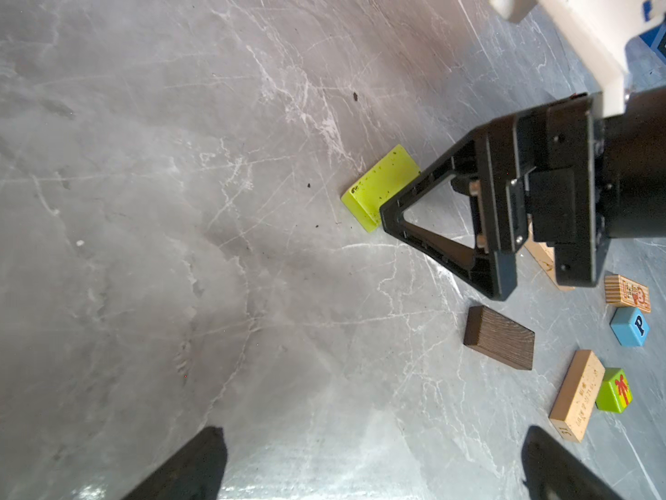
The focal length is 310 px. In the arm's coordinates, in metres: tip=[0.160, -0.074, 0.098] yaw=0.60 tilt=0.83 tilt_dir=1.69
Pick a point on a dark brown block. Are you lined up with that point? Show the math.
Dark brown block: at (495, 336)
Where the gripper would land if lowered straight down: (296, 402)
Gap right in the image ≈ 0.145 m
Gap up in the image ≈ 0.037 m
Image right, in the arm's axes = (cos(yaw), sin(yaw)) = (cos(0.60), sin(0.60)) = (0.825, 0.565)
Image up, in the arm's axes = (-sin(yaw), cos(yaw)) = (-0.565, 0.825)
Move = gap right × image right + gap up × image up = 0.145 × (0.825, 0.565) + 0.037 × (-0.565, 0.825) = (0.099, 0.112) m
Goal = tip + move = (0.160, -0.074) + (0.099, 0.112) = (0.259, 0.038) m
Distance to move = √(0.099² + 0.112²) = 0.149 m
Lined up (within 0.02 m)? 0.149 ≥ 0.02, so no
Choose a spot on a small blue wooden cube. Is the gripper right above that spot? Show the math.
Small blue wooden cube: at (629, 326)
Where the gripper would land if lowered straight down: (296, 402)
Gap right in the image ≈ 0.333 m
Gap up in the image ≈ 0.048 m
Image right, in the arm's axes = (cos(yaw), sin(yaw)) = (cos(0.60), sin(0.60)) = (0.825, 0.565)
Image up, in the arm's axes = (-sin(yaw), cos(yaw)) = (-0.565, 0.825)
Move = gap right × image right + gap up × image up = 0.333 × (0.825, 0.565) + 0.048 × (-0.565, 0.825) = (0.248, 0.228) m
Goal = tip + move = (0.160, -0.074) + (0.248, 0.228) = (0.408, 0.154) m
Distance to move = √(0.248² + 0.228²) = 0.337 m
Lined up (within 0.02 m)? 0.337 ≥ 0.02, so no
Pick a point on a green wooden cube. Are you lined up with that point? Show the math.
Green wooden cube: at (614, 395)
Where the gripper would land if lowered straight down: (296, 402)
Gap right in the image ≈ 0.283 m
Gap up in the image ≈ -0.010 m, ignoring height (the point only appears above the landing spot because of the viewpoint)
Image right, in the arm's axes = (cos(yaw), sin(yaw)) = (cos(0.60), sin(0.60)) = (0.825, 0.565)
Image up, in the arm's axes = (-sin(yaw), cos(yaw)) = (-0.565, 0.825)
Move = gap right × image right + gap up × image up = 0.283 × (0.825, 0.565) + (-0.010) × (-0.565, 0.825) = (0.239, 0.152) m
Goal = tip + move = (0.160, -0.074) + (0.239, 0.152) = (0.399, 0.078) m
Distance to move = √(0.239² + 0.152²) = 0.283 m
Lined up (within 0.02 m)? 0.283 ≥ 0.02, so no
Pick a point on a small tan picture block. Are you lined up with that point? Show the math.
Small tan picture block: at (574, 401)
Where the gripper would land if lowered straight down: (296, 402)
Gap right in the image ≈ 0.231 m
Gap up in the image ≈ -0.013 m
Image right, in the arm's axes = (cos(yaw), sin(yaw)) = (cos(0.60), sin(0.60)) = (0.825, 0.565)
Image up, in the arm's axes = (-sin(yaw), cos(yaw)) = (-0.565, 0.825)
Move = gap right × image right + gap up × image up = 0.231 × (0.825, 0.565) + (-0.013) × (-0.565, 0.825) = (0.198, 0.120) m
Goal = tip + move = (0.160, -0.074) + (0.198, 0.120) = (0.358, 0.046) m
Distance to move = √(0.198² + 0.120²) = 0.232 m
Lined up (within 0.02 m)? 0.232 ≥ 0.02, so no
